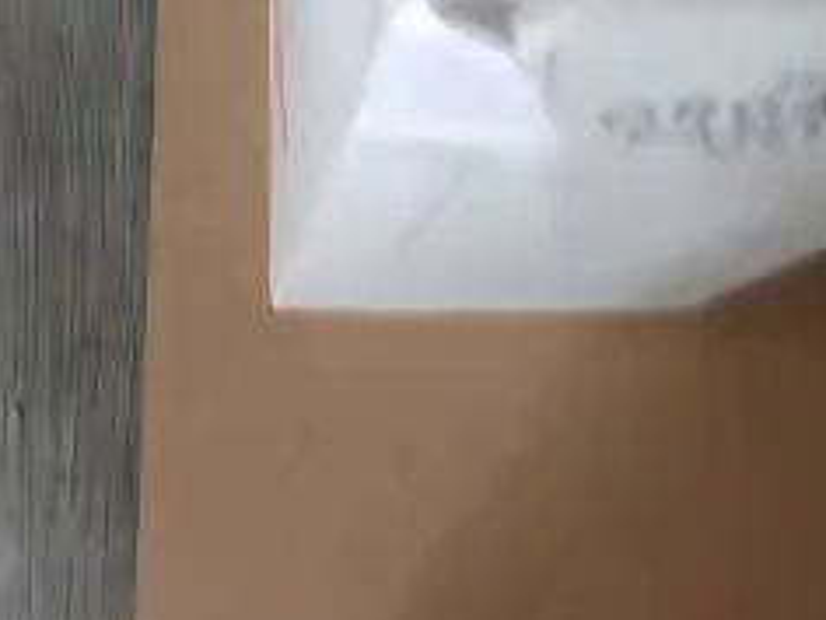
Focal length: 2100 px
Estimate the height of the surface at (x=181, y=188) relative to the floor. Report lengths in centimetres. Its height is 7.0 cm.
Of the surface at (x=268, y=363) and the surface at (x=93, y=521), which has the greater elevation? It's the surface at (x=268, y=363).
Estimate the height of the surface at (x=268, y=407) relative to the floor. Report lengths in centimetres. Its height is 7.2 cm.
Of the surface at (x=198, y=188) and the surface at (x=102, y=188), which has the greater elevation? It's the surface at (x=198, y=188).
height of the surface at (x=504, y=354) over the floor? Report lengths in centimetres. It's 7.5 cm up.
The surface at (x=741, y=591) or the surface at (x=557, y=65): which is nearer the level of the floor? The surface at (x=741, y=591) is lower.
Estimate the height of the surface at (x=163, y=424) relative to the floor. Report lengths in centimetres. Its height is 7.1 cm.
